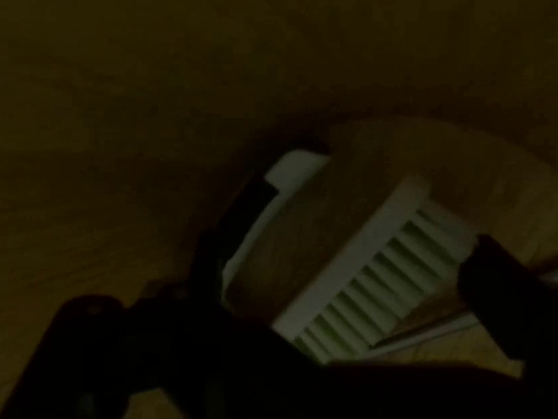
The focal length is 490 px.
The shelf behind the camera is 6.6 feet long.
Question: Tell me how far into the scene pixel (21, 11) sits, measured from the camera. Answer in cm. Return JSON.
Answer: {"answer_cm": 7.0}

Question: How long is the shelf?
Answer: 6.6 feet

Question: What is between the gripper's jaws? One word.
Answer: Brush

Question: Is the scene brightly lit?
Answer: No, it's dark

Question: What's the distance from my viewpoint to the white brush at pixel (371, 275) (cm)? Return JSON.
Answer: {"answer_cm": 16.9}

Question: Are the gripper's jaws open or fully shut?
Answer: Open

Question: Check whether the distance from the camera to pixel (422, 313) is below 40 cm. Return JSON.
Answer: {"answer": true}

